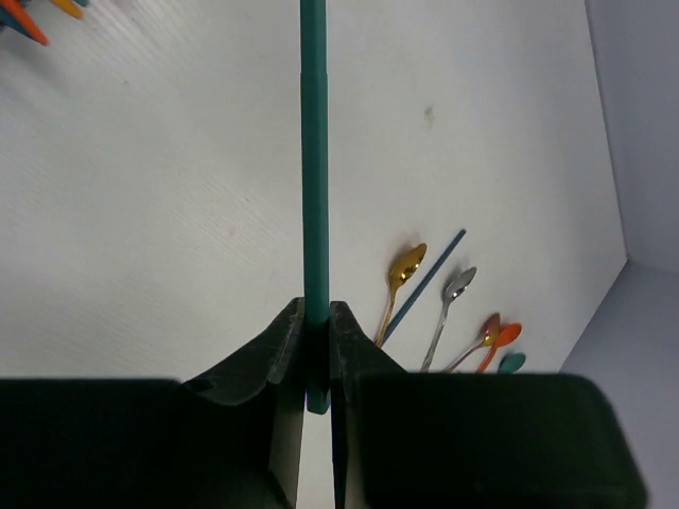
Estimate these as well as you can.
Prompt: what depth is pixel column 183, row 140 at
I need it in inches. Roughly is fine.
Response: I'd estimate 10 inches.

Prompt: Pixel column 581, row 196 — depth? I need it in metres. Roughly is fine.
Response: The depth is 0.61 metres.

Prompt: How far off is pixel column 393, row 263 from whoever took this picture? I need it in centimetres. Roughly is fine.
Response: 40 centimetres, roughly.

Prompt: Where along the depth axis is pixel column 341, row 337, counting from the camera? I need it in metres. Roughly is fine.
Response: 0.10 metres, roughly.

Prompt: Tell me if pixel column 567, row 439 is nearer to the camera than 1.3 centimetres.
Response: no

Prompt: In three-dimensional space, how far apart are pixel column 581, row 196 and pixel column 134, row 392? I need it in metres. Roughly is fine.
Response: approx 0.70 metres

